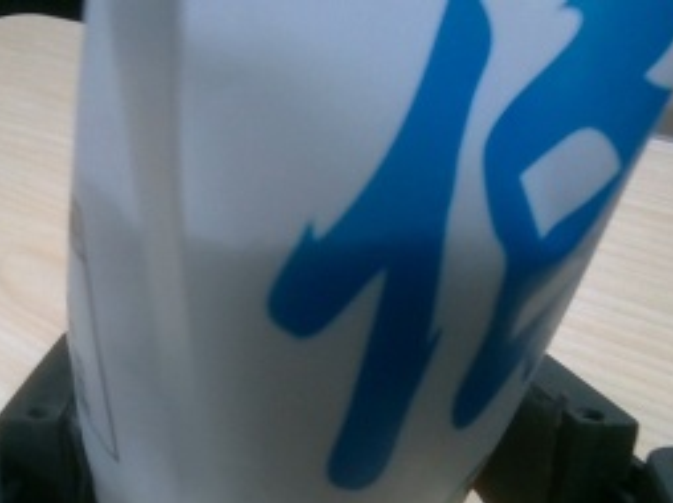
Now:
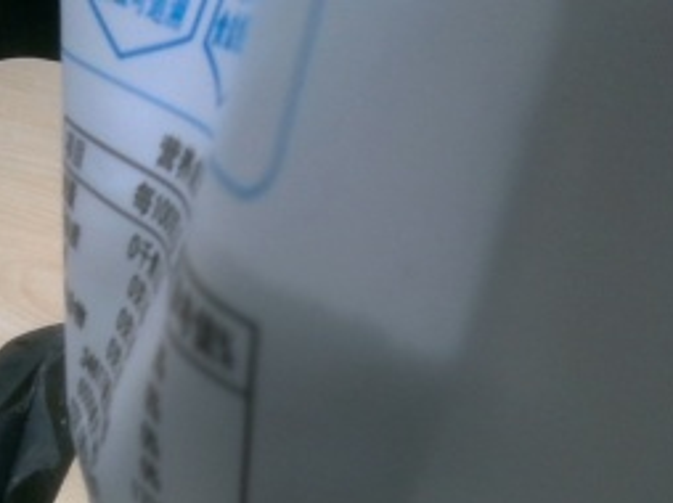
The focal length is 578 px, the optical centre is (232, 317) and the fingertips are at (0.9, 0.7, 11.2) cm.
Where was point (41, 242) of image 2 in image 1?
[21, 224]
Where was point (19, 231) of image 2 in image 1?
[0, 211]
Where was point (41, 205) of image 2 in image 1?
[26, 181]
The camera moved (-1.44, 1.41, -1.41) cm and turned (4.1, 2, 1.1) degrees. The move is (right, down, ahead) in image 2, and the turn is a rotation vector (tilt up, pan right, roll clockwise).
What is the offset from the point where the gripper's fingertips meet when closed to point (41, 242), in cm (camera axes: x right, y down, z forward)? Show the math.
Same point in image 1: (21, 224)
Lens distortion: small
Corrected for the turn = (21, 224) rotated by (-4.1, -2, -1.1) degrees = (-2, 269)
Disparity in x = -2 - 41 = -43 px
Pixels from centre = -2 - 232 = -234 px
Depth = (focal length * move right - pixels from centre * move ahead) / disparity = (578 * (-1.44) - (-234) * (-1.41)) / (-43) = (-832.32 - 329.94) / (-43) = -1162.26 / (-43) = 27.0 cm
Right of the camera = (x - centre x) * depth / focal length = (41 - 232) * 27.0 / 578 = -8.9 cm
Down from the camera = (y - centre y) * depth / focal length = (242 - 317) * 27.0 / 578 = -3.5 cm
From the fingertips = (right, down, depth) - fingertips = (-8.9, -3.5, 27.0) - (0.9, 0.7, 11.2) = (-9.8, -4.2, 15.8) cm
If I closed now, would that point be between the fingertips? no
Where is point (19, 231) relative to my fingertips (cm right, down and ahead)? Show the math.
Same point in image 1: (0, 211)
Lens distortion: small
Corrected for the turn = (0, 211) rotated by (-4.1, -2, -1.1) degrees = (-23, 257)
Disparity in x = -23 - 19 = -42 px
Pixels from centre = -23 - 232 = -255 px
Depth = (focal length * move right - pixels from centre * move ahead) / disparity = (578 * (-1.44) - (-255) * (-1.41)) / (-42) = (-832.32 - 359.55) / (-42) = -1191.87 / (-42) = 28.4 cm
Right of the camera = (x - centre x) * depth / focal length = (19 - 232) * 28.4 / 578 = -10.5 cm
Down from the camera = (y - centre y) * depth / focal length = (231 - 317) * 28.4 / 578 = -4.2 cm
From the fingertips = (right, down, depth) - fingertips = (-10.5, -4.2, 28.4) - (0.9, 0.7, 11.2) = (-11.4, -4.9, 17.2) cm
If I closed now, would that point be between the fingertips? no
